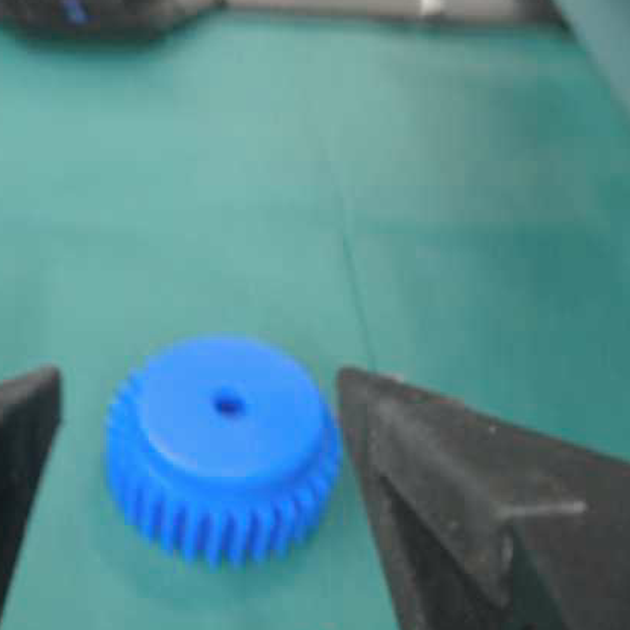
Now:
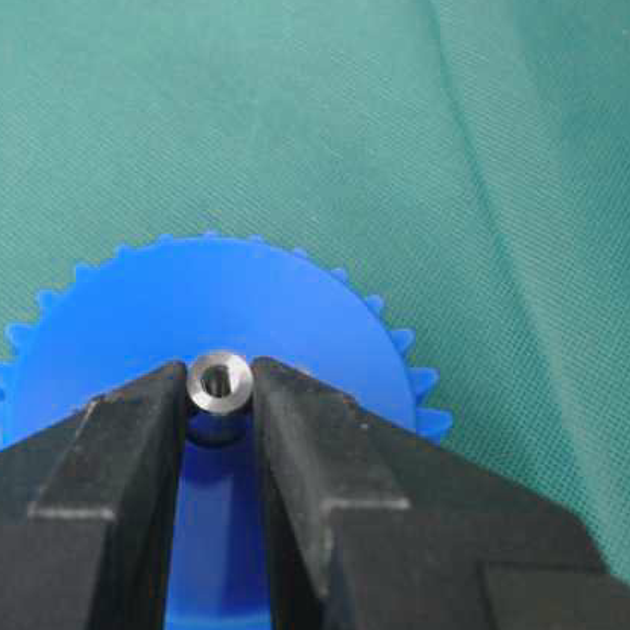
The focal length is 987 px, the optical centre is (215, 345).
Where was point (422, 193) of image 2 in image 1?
[351, 358]
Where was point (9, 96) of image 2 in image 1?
[146, 292]
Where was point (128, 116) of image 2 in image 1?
[205, 307]
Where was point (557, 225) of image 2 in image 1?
[419, 380]
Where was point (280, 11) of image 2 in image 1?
[286, 271]
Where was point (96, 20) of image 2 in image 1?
[192, 264]
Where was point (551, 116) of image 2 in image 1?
[422, 332]
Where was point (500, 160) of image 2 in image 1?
[393, 348]
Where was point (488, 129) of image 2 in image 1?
[388, 335]
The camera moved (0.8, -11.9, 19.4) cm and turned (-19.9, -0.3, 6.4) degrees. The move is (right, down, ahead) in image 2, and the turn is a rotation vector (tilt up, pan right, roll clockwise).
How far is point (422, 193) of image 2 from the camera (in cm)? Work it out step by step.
Match in image 1: (351, 358)
Lens distortion: small
Corrected for the turn = (351, 358) rotated by (19.9, 0.3, -6.4) degrees = (345, -14)
Shift in y = -14 - 193 = -207 px
Pixels from centre = -14 - 345 = -359 px
Depth = (focal length × move down - pixels from centre × move ahead) / shift = (987 × (-11.9) - (-359) × 19.4) / (-207) = (-11745.3 - (-6964.6)) / (-207) = -4780.7 / (-207) = 23.1 cm
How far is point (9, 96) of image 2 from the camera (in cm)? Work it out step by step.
Match in image 1: (146, 292)
Lens distortion: small
Corrected for the turn = (146, 292) rotated by (19.9, 0.3, -6.4) degrees = (119, -64)
Shift in y = -64 - 96 = -160 px
Pixels from centre = -64 - 345 = -409 px
Depth = (focal length × move down - pixels from centre × move ahead) / shift = (987 × (-11.9) - (-409) × 19.4) / (-160) = (-11745.3 - (-7934.6)) / (-160) = -3810.7 / (-160) = 23.8 cm
